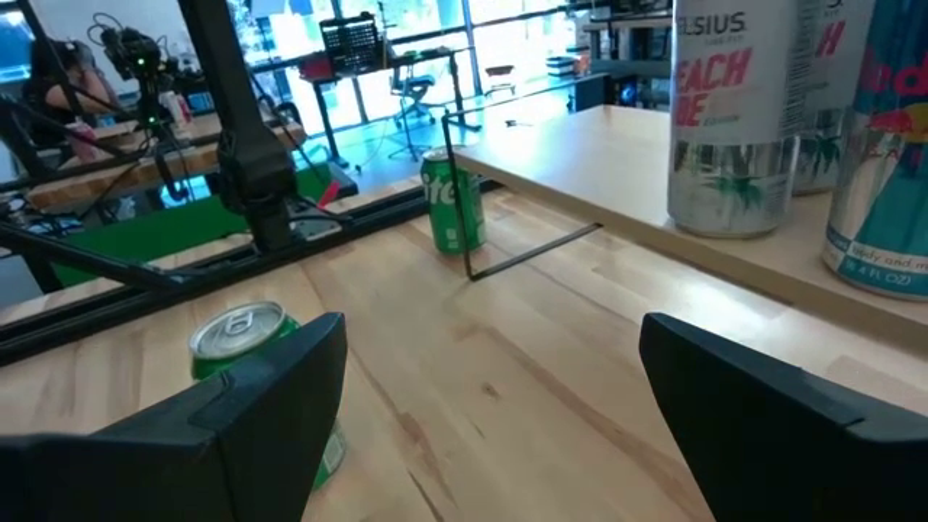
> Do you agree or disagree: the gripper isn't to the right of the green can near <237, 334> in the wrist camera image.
disagree
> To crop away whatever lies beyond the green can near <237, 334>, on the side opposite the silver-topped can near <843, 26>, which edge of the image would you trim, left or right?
left
